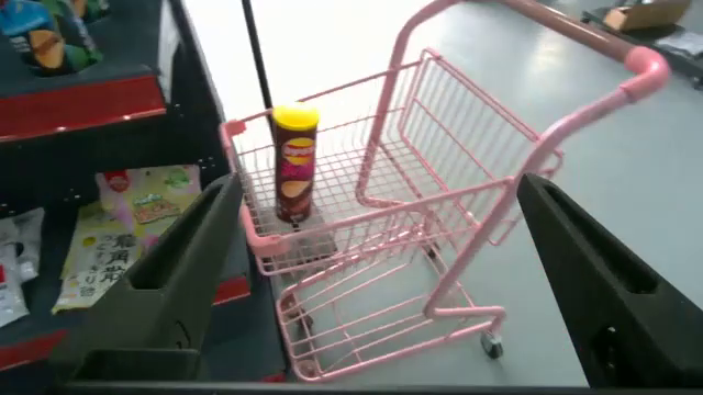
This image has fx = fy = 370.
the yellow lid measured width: 67 mm.
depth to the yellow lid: 537 mm.
